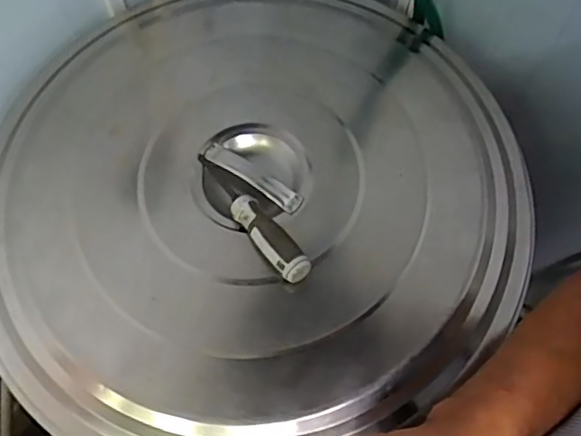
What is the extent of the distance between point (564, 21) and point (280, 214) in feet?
1.447

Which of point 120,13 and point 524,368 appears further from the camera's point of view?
point 120,13

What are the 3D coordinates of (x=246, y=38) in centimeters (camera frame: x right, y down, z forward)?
(-5.5, -22.7, 72.2)

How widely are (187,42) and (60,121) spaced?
0.181 meters

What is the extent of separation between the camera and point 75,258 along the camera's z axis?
0.600m

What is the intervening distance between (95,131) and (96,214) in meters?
0.105

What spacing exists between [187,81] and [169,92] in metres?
0.025

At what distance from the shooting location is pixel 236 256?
59.7 cm

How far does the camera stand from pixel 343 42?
2.328 ft

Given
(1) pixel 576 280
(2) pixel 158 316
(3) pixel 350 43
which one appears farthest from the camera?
(3) pixel 350 43

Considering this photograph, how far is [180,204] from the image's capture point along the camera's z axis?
2.058ft

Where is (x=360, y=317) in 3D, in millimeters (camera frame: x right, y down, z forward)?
(71, 100, 569)

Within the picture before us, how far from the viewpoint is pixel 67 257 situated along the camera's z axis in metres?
0.601

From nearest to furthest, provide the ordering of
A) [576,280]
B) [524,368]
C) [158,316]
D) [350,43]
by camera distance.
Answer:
[524,368] < [576,280] < [158,316] < [350,43]

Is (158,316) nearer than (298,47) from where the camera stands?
Yes

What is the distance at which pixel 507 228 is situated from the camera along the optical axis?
61.8 centimetres

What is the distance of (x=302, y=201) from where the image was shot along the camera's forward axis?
2.039ft

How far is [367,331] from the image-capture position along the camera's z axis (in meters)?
0.564

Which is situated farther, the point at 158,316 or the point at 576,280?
the point at 158,316

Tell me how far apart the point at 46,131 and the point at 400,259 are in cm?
41.8

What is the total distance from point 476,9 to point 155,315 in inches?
22.12

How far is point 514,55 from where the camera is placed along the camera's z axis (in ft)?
2.487

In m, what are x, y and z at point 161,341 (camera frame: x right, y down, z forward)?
(-0.126, 0.122, 0.565)
